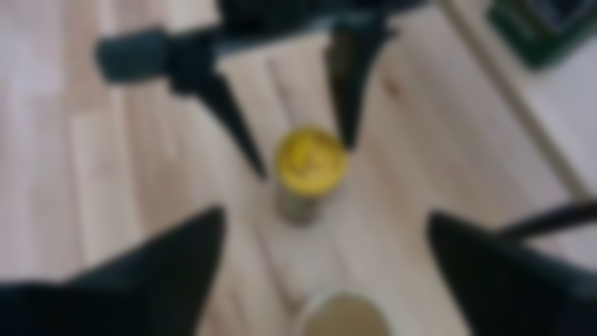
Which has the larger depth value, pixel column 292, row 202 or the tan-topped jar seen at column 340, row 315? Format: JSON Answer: {"estimate": "pixel column 292, row 202"}
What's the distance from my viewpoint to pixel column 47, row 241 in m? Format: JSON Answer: {"estimate_m": 0.274}
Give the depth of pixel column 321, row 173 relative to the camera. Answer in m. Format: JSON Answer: {"estimate_m": 0.203}
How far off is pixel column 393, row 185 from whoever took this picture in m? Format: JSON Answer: {"estimate_m": 0.324}
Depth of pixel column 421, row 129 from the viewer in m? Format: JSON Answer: {"estimate_m": 0.355}
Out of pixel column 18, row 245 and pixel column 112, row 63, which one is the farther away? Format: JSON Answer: {"estimate": "pixel column 18, row 245"}
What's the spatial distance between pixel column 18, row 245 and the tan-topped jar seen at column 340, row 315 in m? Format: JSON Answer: {"estimate_m": 0.296}
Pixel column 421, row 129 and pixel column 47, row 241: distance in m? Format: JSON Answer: {"estimate_m": 0.400}
